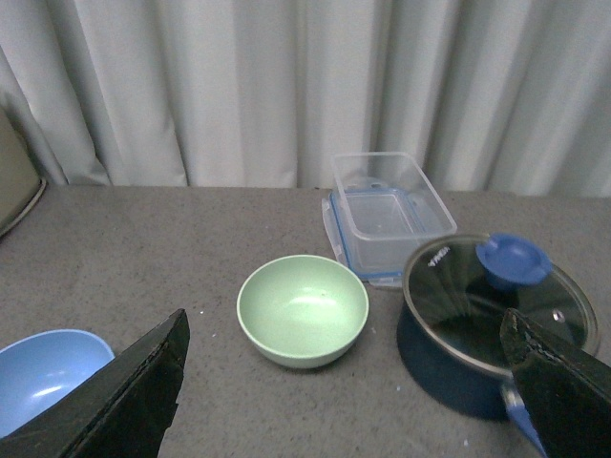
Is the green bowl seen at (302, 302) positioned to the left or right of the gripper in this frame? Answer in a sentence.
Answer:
Aligning the TCP with the green bowl seen at (302, 302) requires a shift to the left.
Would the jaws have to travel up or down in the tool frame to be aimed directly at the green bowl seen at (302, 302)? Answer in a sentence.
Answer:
In the end effector's frame, the vertical direction toward the green bowl seen at (302, 302) is down.
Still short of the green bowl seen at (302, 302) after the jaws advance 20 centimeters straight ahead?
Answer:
Yes.
